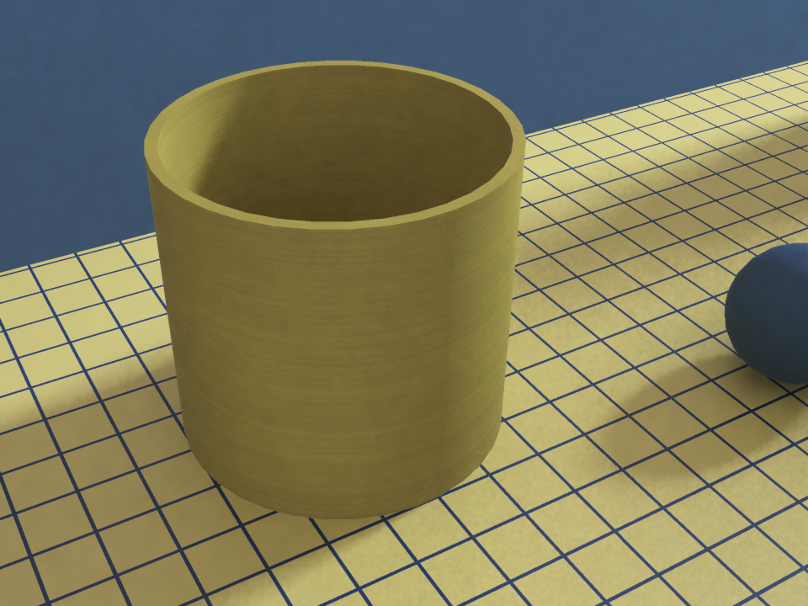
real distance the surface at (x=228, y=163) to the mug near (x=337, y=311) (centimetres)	8
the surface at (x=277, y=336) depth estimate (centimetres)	22
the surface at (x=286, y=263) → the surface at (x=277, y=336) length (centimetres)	2
